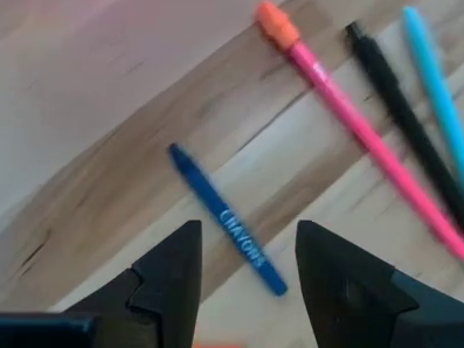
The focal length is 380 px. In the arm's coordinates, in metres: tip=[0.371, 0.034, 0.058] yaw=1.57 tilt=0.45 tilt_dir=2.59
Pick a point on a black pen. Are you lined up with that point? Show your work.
Black pen: pixel (414, 124)
Spot straight below the gripper: (205, 219)
Error right in the image ≈ 0.112 m
Error up in the image ≈ 0.048 m
Image right, in the arm's axes = (cos(yaw), sin(yaw)) = (cos(1.57), sin(1.57)) = (0.001, 1.000)
Image up, in the arm's axes = (-sin(yaw), cos(yaw)) = (-1.000, 0.001)
Move = error right × image right + error up × image up = 0.112 × (0.001, 1.000) + 0.048 × (-1.000, 0.001) = (-0.048, 0.112) m
New position = tip + move = (0.371, 0.034) + (-0.048, 0.112) = (0.323, 0.146) m
Length of the move = √((-0.048)² + 0.112²) = 0.122 m
Lined up (within 0.02 m)? 0.122 ≥ 0.02, so no
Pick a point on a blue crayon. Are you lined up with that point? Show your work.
Blue crayon: pixel (226, 218)
Spot straight below the gripper: (205, 219)
Error right in the image ≈ 0.009 m
Error up in the image ≈ 0.000 m
Image right, in the arm's axes = (cos(yaw), sin(yaw)) = (cos(1.57), sin(1.57)) = (0.001, 1.000)
Image up, in the arm's axes = (-sin(yaw), cos(yaw)) = (-1.000, 0.001)
Move = error right × image right + error up × image up = 0.009 × (0.001, 1.000) + 0.000 × (-1.000, 0.001) = (0.000, 0.009) m
New position = tip + move = (0.371, 0.034) + (0.000, 0.009) = (0.371, 0.043) m
Length of the move = √(0.000² + 0.009²) = 0.009 m
Lined up (within 0.02 m)? 0.009 < 0.02, so yes
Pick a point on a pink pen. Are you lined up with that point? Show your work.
Pink pen: pixel (365, 124)
Spot straight below the gripper: (205, 219)
Error right in the image ≈ 0.082 m
Error up in the image ≈ 0.047 m
Image right, in the arm's axes = (cos(yaw), sin(yaw)) = (cos(1.57), sin(1.57)) = (0.001, 1.000)
Image up, in the arm's axes = (-sin(yaw), cos(yaw)) = (-1.000, 0.001)
Move = error right × image right + error up × image up = 0.082 × (0.001, 1.000) + 0.047 × (-1.000, 0.001) = (-0.047, 0.082) m
New position = tip + move = (0.371, 0.034) + (-0.047, 0.082) = (0.324, 0.116) m
Length of the move = √((-0.047)² + 0.082²) = 0.095 m
Lined up (within 0.02 m)? 0.095 ≥ 0.02, so no
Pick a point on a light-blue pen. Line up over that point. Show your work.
Light-blue pen: pixel (450, 124)
Spot straight below the gripper: (205, 219)
Error right in the image ≈ 0.137 m
Error up in the image ≈ 0.049 m
Image right, in the arm's axes = (cos(yaw), sin(yaw)) = (cos(1.57), sin(1.57)) = (0.001, 1.000)
Image up, in the arm's axes = (-sin(yaw), cos(yaw)) = (-1.000, 0.001)
Move = error right × image right + error up × image up = 0.137 × (0.001, 1.000) + 0.049 × (-1.000, 0.001) = (-0.049, 0.137) m
New position = tip + move = (0.371, 0.034) + (-0.049, 0.137) = (0.322, 0.171) m
Length of the move = √((-0.049)² + 0.137²) = 0.145 m
Lined up before moving (within 0.02 m)? 0.145 ≥ 0.02, so no
